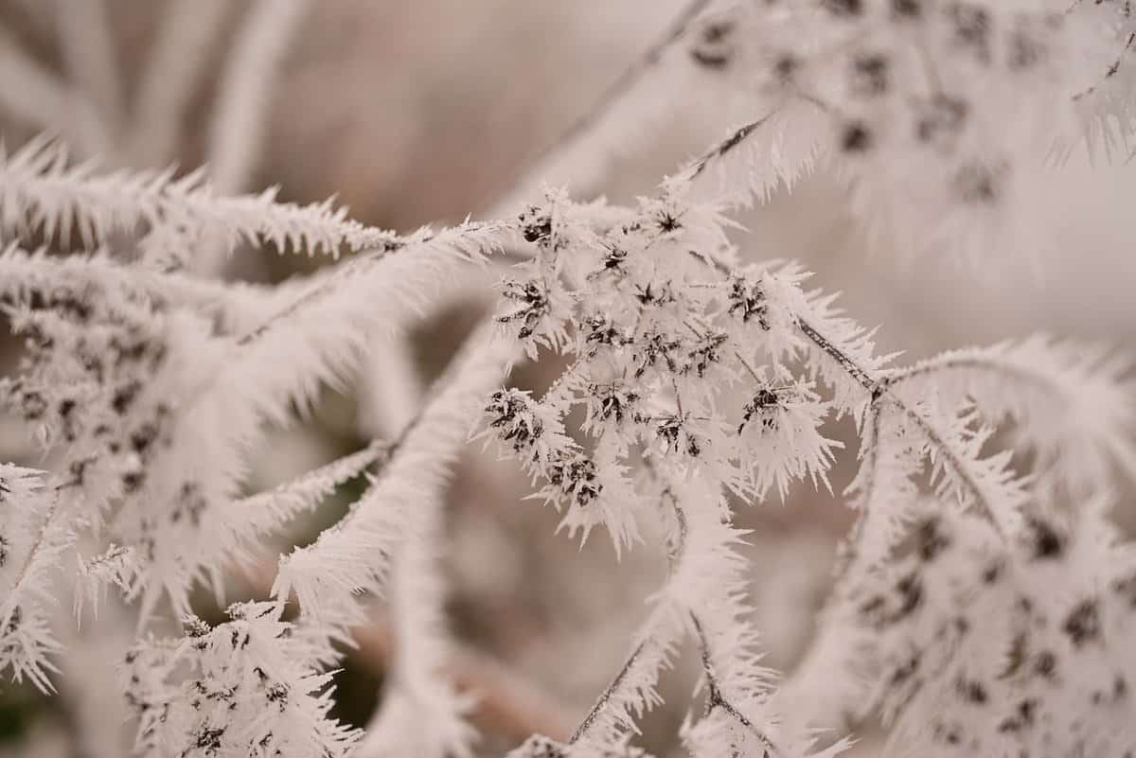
(1) Depth of the frost-laden sprig located at (693,365) from the viewer?
Solution: 91 millimeters
(2) Give me the depth of the thin stem located at (726,146).
Solution: 96 millimeters
(3) Range to the surface at (171,400)?
Solution: 89 millimeters
